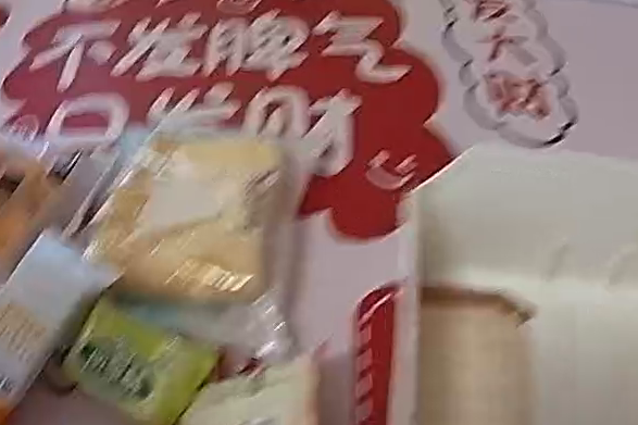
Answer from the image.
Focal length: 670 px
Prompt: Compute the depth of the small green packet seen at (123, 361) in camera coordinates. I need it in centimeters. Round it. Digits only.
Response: 30

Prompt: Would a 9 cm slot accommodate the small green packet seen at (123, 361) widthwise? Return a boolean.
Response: true

